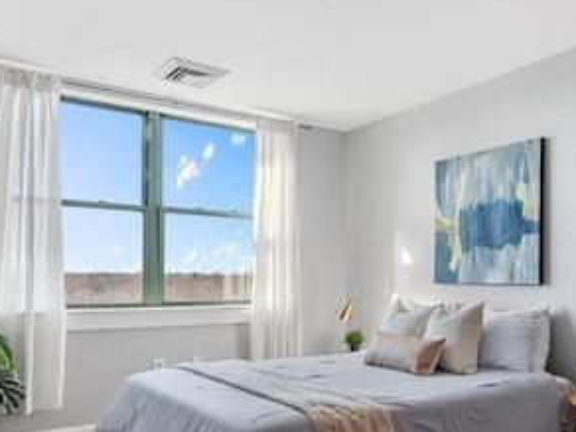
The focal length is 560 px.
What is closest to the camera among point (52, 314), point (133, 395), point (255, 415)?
point (255, 415)

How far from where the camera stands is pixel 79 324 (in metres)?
4.04

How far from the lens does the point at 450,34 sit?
3.30 m

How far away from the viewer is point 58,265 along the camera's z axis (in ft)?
12.9

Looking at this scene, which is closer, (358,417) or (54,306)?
(358,417)

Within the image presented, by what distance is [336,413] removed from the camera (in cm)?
222

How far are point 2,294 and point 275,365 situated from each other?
1836mm

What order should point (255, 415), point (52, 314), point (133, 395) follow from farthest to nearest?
point (52, 314)
point (133, 395)
point (255, 415)

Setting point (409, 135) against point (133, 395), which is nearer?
point (133, 395)

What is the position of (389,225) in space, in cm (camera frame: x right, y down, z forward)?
(88, 10, 477)

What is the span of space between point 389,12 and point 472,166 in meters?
1.38

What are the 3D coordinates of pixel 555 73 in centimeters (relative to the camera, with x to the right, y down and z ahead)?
(167, -87, 352)

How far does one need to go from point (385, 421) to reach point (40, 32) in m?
2.85

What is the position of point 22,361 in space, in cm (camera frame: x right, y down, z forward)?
(-171, 97, 374)

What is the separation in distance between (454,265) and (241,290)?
1809mm

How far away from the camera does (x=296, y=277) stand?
483 centimetres

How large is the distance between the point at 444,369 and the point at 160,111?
2.86 meters

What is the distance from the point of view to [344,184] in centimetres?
535

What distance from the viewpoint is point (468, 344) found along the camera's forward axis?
321 centimetres

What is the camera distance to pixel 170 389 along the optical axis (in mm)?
2734

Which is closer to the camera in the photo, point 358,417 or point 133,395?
point 358,417

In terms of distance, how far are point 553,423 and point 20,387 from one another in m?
3.20

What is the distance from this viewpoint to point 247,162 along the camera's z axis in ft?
16.3
